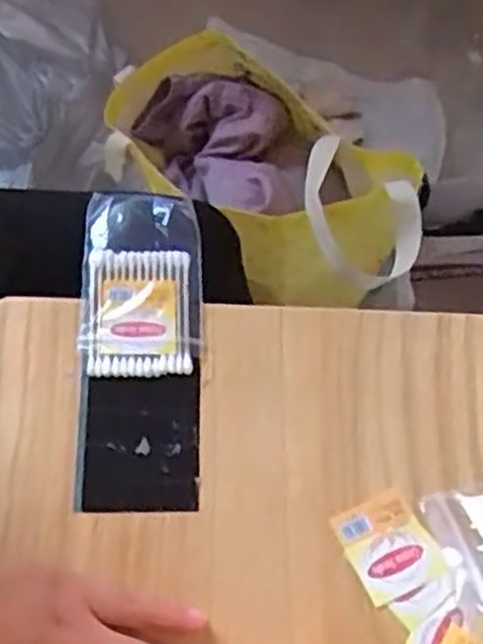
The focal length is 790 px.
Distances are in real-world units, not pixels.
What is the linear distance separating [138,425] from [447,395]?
0.16m

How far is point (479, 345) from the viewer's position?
0.44 m

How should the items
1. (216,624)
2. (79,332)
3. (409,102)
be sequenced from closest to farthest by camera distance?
(216,624), (79,332), (409,102)

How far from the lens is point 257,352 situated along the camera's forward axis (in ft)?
1.39

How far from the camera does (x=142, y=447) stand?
39.3cm

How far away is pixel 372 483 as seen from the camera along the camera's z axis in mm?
404

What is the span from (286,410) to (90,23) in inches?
31.91

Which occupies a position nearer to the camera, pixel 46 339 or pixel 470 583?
pixel 470 583

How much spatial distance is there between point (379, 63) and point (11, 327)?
1.27 meters

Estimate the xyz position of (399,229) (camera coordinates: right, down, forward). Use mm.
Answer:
(140, -84, 736)

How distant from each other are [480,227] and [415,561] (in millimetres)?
733

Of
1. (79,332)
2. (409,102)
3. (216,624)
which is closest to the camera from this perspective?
(216,624)

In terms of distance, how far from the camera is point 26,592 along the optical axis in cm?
32.7

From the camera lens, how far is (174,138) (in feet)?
3.03

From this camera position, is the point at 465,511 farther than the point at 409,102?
No

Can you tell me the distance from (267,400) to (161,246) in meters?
0.10

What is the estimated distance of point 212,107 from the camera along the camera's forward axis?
2.918 ft

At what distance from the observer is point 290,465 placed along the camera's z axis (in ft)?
1.30

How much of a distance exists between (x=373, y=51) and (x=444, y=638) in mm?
1340

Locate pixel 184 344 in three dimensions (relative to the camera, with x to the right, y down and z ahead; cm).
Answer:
(-3.0, 1.2, 41.6)

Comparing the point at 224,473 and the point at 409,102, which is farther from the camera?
the point at 409,102

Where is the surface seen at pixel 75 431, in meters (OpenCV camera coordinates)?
(-0.084, 0.055, 0.394)

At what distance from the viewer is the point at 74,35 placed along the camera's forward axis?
1009mm
